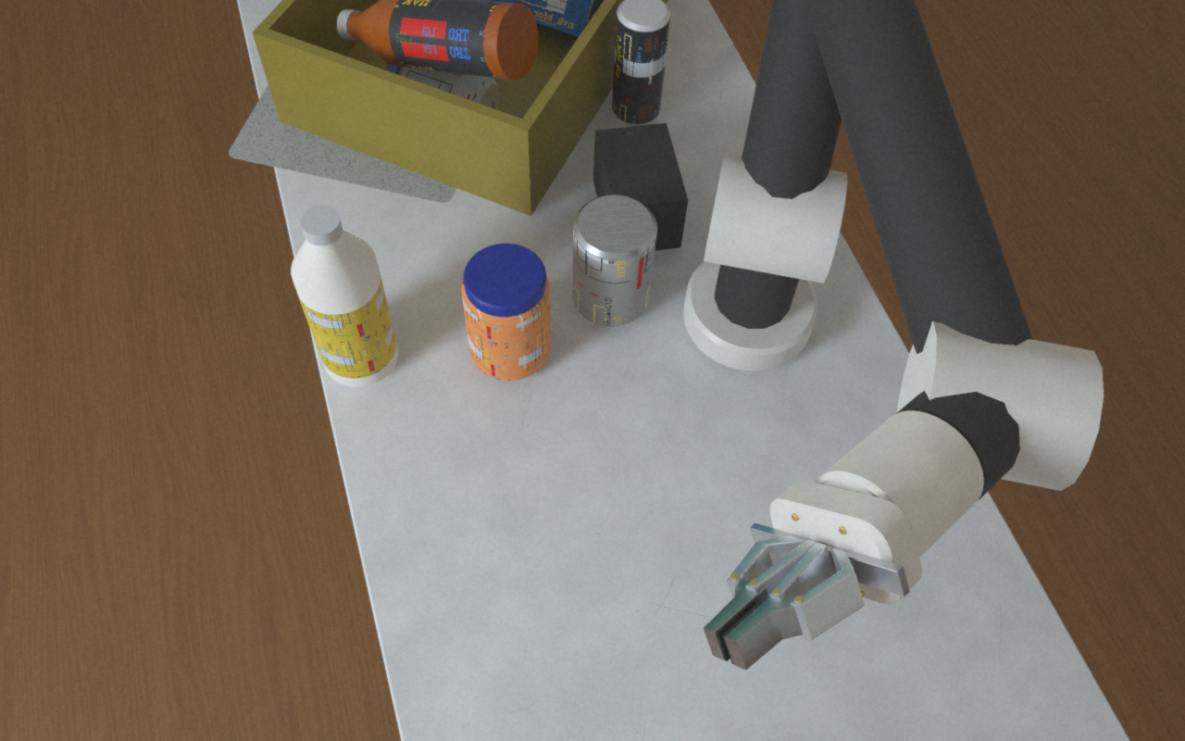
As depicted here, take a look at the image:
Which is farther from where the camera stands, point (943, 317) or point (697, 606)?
point (697, 606)

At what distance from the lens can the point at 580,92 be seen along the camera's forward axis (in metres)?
1.06

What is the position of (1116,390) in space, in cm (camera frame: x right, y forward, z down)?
(93.8, 187.8, 3.6)

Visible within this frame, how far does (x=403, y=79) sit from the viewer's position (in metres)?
0.99

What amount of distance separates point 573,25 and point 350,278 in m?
0.47

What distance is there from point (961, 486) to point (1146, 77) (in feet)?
6.90

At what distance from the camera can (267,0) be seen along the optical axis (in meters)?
1.23

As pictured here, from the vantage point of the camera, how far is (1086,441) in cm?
63.5

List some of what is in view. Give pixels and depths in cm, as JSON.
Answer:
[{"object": "jar", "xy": [507, 311], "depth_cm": 86.7}, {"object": "bottle", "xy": [343, 300], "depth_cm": 84.3}]

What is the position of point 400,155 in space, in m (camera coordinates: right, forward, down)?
(-0.198, 1.077, -0.221)

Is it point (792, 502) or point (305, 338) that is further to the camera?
point (305, 338)

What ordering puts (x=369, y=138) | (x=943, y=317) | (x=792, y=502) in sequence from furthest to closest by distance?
(x=369, y=138)
(x=943, y=317)
(x=792, y=502)

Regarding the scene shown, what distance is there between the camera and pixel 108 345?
1.87 m

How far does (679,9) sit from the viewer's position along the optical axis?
4.054 feet

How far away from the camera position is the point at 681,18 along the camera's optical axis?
1.23m

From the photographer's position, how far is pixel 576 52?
101.9cm

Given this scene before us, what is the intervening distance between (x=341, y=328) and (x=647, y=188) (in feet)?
1.04

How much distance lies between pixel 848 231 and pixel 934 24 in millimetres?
667
